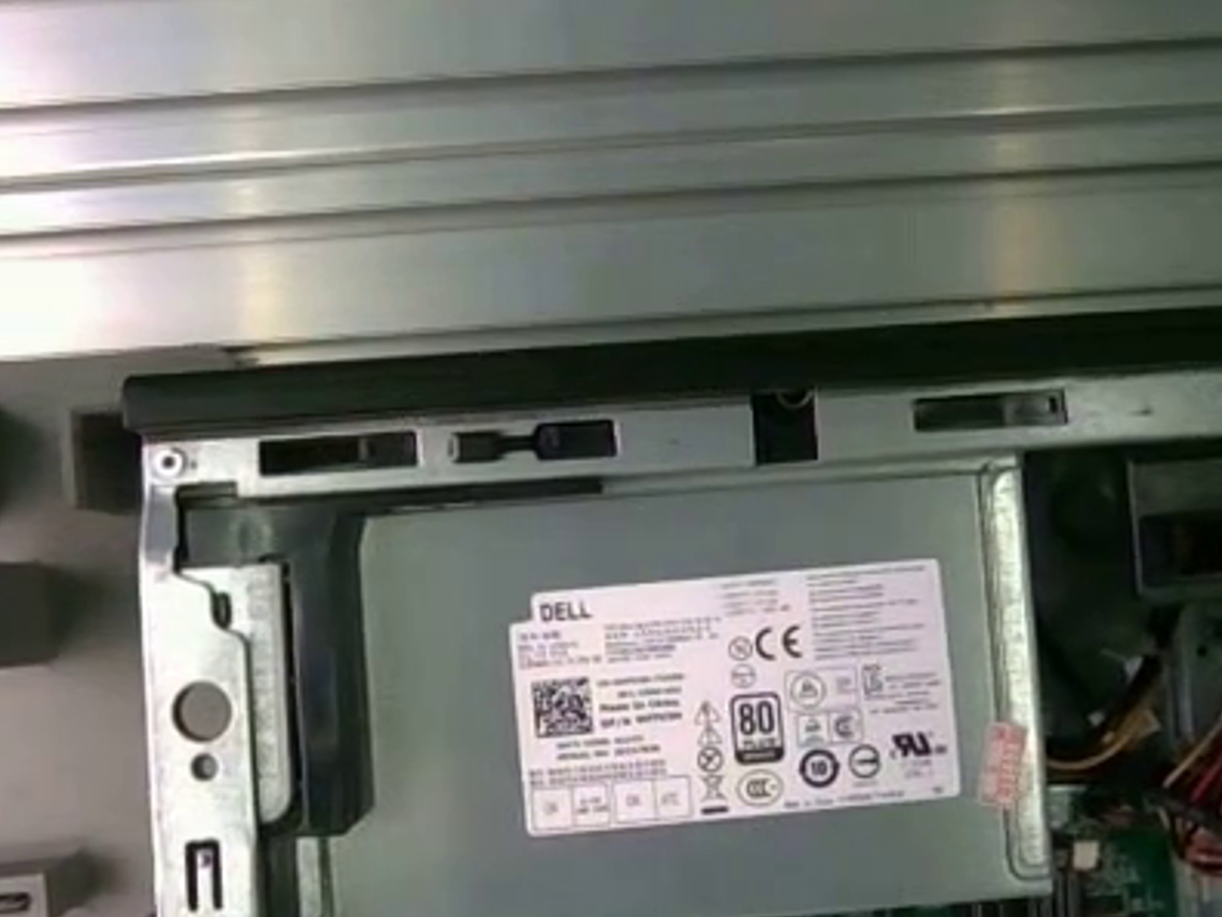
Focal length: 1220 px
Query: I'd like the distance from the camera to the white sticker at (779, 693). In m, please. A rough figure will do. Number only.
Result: 0.22
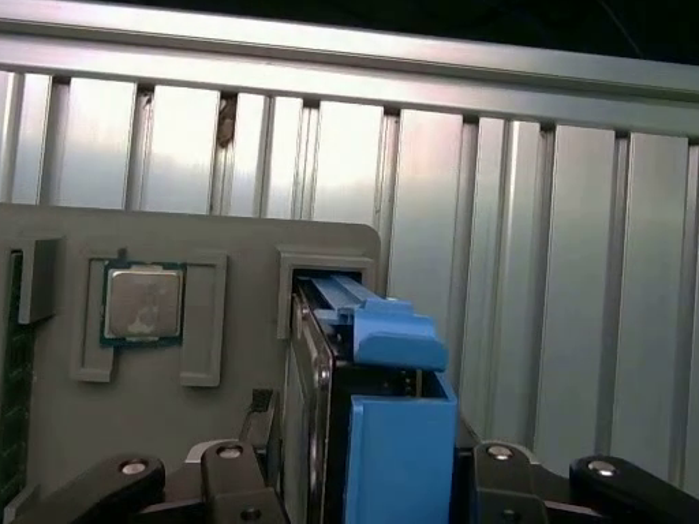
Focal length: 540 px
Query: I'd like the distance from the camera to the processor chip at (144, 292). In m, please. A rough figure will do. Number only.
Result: 0.24
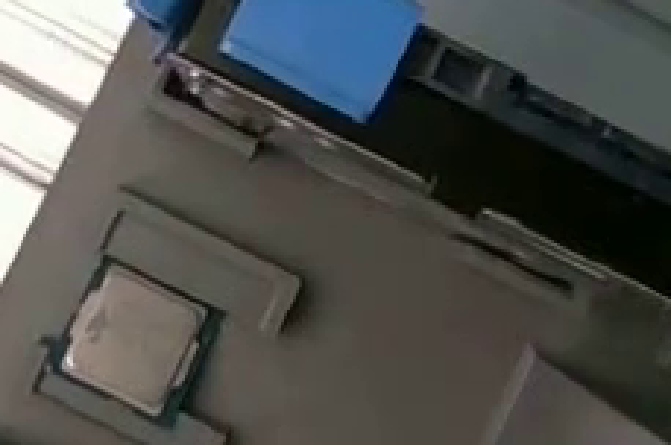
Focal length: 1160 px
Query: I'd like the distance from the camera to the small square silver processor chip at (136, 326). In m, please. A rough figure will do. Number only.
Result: 0.32
